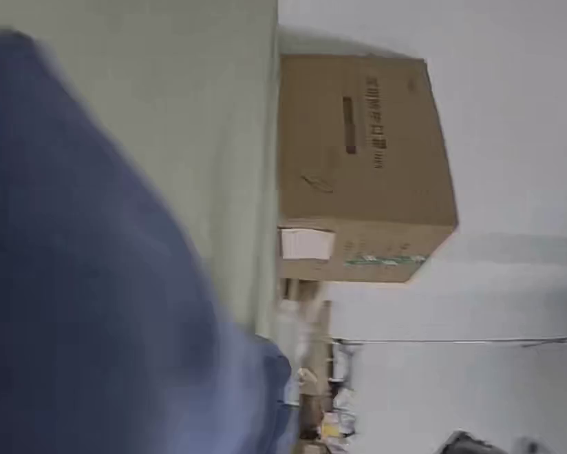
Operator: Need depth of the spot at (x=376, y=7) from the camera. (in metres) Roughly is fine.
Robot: approx. 1.04 metres
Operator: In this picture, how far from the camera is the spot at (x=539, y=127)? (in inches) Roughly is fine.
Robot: approx. 56 inches
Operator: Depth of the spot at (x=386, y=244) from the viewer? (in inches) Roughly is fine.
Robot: approx. 44 inches
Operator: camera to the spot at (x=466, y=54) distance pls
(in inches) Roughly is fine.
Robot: approx. 46 inches
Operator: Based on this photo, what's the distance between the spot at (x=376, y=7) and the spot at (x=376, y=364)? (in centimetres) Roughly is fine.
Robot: approx. 288 centimetres
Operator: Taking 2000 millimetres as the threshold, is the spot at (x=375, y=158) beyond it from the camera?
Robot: no
